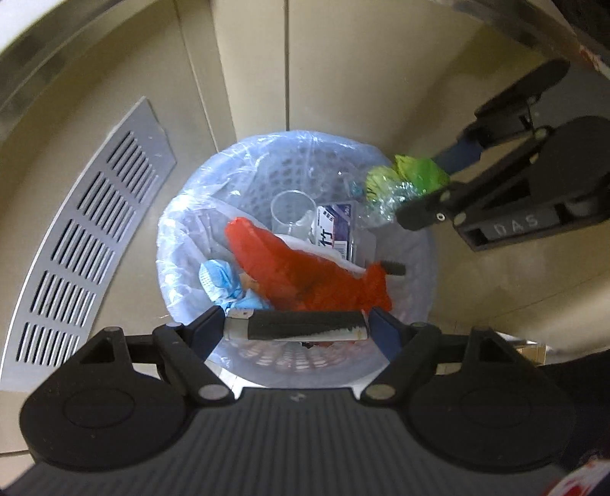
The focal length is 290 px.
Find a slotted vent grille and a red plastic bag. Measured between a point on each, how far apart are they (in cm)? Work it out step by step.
Slotted vent grille: pixel (92, 229), depth ≈ 16.2 cm
Red plastic bag: pixel (295, 279), depth ≈ 23.5 cm
Offset across the image ≈ 14.8 cm
Depth offset = 23.5 - 16.2 = 7.3 cm
Distance = √(offset across the image² + depth offset²) = √(14.8² + 7.3²) = 16.5 cm
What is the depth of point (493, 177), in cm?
10.3
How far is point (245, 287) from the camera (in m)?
0.253
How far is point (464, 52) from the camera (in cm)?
14.9
